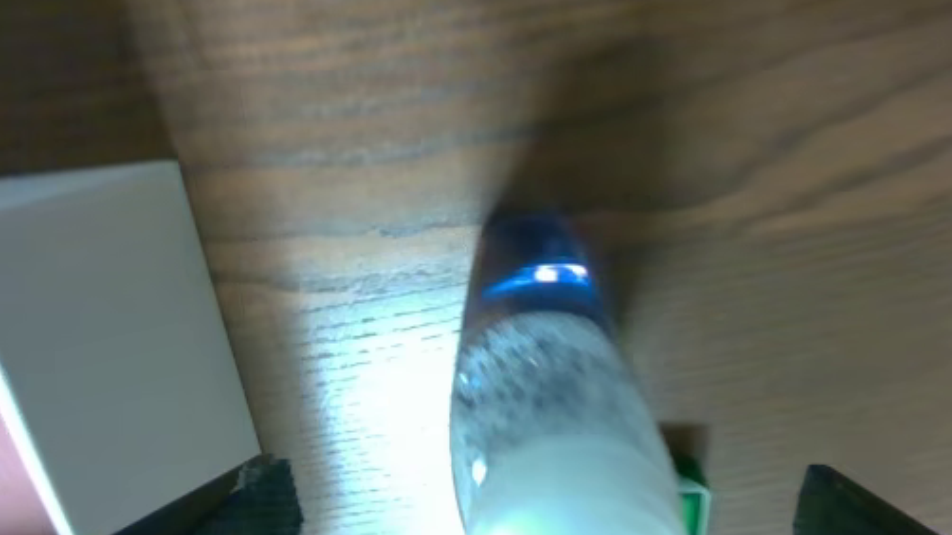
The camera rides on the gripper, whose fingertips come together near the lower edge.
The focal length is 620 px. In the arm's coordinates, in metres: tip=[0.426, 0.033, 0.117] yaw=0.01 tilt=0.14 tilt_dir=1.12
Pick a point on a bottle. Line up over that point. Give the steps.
Bottle: at (566, 479)
Where the gripper would land: (534, 502)
Offset right in the picture ≈ 0.005 m
Offset up in the picture ≈ 0.001 m
Picture right, in the arm's axes = (cos(yaw), sin(yaw)) = (cos(0.01), sin(0.01)) = (1.000, 0.010)
Picture up, in the arm's axes = (-sin(yaw), cos(yaw)) = (-0.010, 1.000)
Move = offset right · picture right + offset up · picture up = 0.005 · (1.000, 0.010) + 0.001 · (-0.010, 1.000) = (0.005, 0.001) m
Goal = tip + move = (0.426, 0.033) + (0.005, 0.001) = (0.431, 0.034) m
Length of the move = √(0.005² + 0.001²) = 0.005 m
Already lined up (within 0.02 m)? 0.005 < 0.02, so yes
